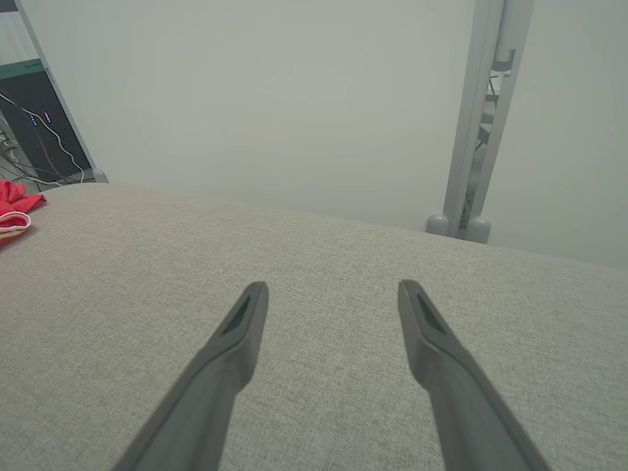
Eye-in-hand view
Tell me the distance between the camera and the grey metal post located at (469, 118). Answer in a sentence.
Answer:
The camera is 513 millimeters from the grey metal post located at (469, 118).
Depth estimate for the dark box located at (30, 137), please. Tell me briefly.
Answer:
Somewhere near 1577 millimeters.
Distance of the spot at pixel (585, 226) from camera < 200 millimeters? Write 1 for yes and 0 for no.
Answer:
0
Which one is deeper in the image, the spot at pixel (380, 281) or the spot at pixel (602, 241)? Answer in a sentence.
Answer:
The spot at pixel (602, 241) is farther.
What's the range from the camera to the spot at pixel (2, 343)? Tell me briefly.
Answer:
About 230 millimeters.
